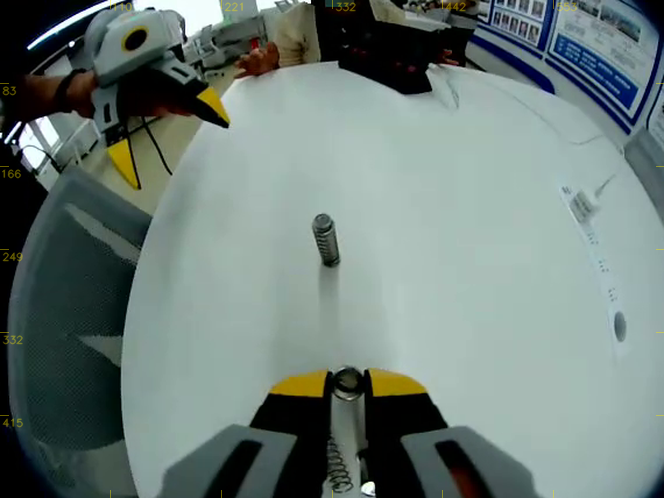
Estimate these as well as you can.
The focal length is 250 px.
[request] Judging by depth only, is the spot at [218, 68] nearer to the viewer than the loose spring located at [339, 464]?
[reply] no
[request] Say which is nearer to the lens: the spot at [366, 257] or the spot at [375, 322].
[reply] the spot at [375, 322]
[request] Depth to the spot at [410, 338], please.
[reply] about 6.7 inches
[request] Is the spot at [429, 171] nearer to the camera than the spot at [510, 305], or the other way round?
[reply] the spot at [510, 305]
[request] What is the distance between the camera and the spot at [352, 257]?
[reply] about 8.2 inches
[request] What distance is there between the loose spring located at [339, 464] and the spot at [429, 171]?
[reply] about 11.6 inches
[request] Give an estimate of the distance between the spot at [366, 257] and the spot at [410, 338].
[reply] about 3.0 inches
